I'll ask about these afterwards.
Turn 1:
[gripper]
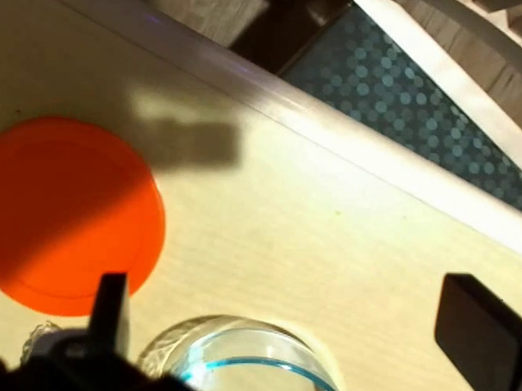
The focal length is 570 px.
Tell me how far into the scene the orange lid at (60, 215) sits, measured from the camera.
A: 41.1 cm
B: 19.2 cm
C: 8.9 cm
A
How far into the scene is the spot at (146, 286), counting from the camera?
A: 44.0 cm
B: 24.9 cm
A
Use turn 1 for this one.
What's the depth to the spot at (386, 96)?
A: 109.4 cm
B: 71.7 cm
B
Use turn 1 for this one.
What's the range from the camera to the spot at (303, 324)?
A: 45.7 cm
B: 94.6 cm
A
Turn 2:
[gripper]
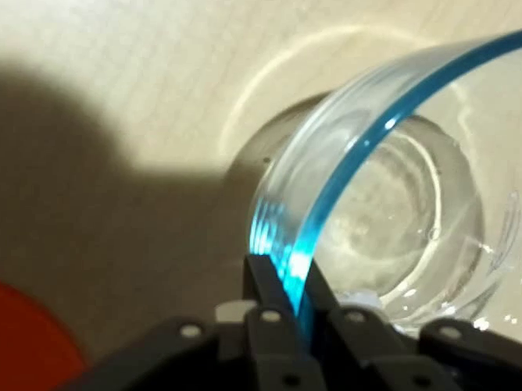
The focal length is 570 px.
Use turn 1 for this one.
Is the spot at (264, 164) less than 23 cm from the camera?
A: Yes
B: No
B
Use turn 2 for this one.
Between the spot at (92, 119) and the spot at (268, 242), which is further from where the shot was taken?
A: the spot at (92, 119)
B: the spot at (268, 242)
A
